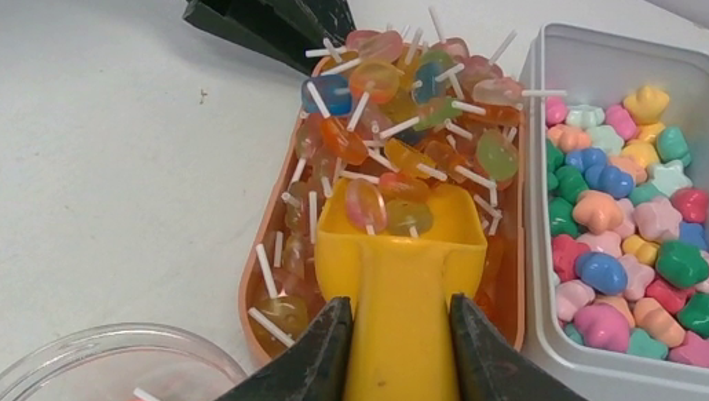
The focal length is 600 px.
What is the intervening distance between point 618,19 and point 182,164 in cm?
31.8

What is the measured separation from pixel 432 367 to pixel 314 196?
0.452 feet

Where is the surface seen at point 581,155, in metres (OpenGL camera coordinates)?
(0.117, 0.023, -0.299)

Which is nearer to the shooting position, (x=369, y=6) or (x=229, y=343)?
(x=229, y=343)

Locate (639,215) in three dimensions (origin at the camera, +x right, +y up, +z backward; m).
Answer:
(0.135, -0.007, -0.270)

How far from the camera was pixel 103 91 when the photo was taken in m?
0.331

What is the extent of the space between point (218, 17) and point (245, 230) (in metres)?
0.110

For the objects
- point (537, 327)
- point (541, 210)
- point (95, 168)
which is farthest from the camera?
point (95, 168)

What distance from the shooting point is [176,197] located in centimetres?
28.8

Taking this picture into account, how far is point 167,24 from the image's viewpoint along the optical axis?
0.374m

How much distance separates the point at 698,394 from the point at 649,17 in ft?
1.076

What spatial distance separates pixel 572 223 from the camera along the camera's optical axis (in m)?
0.274

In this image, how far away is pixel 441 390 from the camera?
108 millimetres

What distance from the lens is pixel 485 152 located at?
248mm

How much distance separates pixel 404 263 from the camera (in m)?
0.148

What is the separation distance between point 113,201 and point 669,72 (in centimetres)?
28.8

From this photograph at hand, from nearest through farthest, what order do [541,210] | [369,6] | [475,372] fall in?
[475,372], [541,210], [369,6]

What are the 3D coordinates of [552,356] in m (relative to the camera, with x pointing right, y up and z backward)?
(0.066, -0.051, -0.188)

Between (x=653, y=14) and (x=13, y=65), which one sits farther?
(x=653, y=14)

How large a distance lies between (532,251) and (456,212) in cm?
3.9

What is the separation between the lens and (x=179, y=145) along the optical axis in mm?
309

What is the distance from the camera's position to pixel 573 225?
0.897ft

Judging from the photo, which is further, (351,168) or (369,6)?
(369,6)
